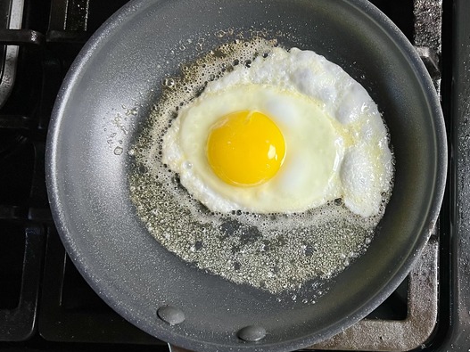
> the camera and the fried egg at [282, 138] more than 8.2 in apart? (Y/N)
Y
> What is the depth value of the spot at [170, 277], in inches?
Its depth is about 14.4 in.
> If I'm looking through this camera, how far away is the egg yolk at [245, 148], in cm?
About 35.5 cm.
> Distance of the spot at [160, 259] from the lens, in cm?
Close to 36.8 cm.
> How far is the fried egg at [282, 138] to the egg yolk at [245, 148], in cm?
They're about 2.2 cm apart.
